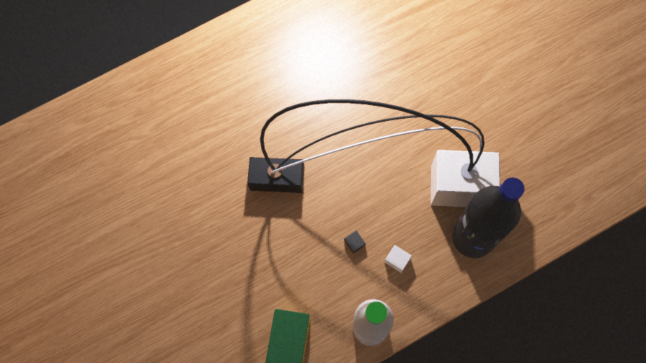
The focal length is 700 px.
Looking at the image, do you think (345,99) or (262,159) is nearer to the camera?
(345,99)

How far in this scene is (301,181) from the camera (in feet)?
3.98

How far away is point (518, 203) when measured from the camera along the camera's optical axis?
1.03 m

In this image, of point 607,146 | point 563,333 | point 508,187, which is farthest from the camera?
point 563,333

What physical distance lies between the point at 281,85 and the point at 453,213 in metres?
0.40

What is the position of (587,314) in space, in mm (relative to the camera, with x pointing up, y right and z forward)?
(-340, 676, 1780)

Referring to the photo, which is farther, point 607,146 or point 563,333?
point 563,333

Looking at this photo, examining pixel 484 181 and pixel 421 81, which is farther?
pixel 421 81

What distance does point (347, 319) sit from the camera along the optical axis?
46.59 inches

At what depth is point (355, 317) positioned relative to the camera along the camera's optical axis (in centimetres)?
104.3

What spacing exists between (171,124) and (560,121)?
0.72m

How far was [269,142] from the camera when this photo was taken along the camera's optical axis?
128.2 cm

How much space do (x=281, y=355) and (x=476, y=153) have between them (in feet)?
1.53

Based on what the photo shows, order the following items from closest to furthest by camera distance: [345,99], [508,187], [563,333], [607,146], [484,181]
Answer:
[508,187]
[345,99]
[484,181]
[607,146]
[563,333]

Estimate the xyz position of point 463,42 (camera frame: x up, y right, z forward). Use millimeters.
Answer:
(267, 268, 1330)

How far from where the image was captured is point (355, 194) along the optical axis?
1.25 metres

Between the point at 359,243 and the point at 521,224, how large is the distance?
28.8 cm

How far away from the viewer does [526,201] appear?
1.23 meters

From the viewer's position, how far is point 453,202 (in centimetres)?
121.0

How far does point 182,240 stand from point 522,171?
61.9 centimetres

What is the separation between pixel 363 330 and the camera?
1.03 meters

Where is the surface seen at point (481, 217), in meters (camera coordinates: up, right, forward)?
(-0.052, 0.232, 1.020)

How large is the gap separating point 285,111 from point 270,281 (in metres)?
0.33
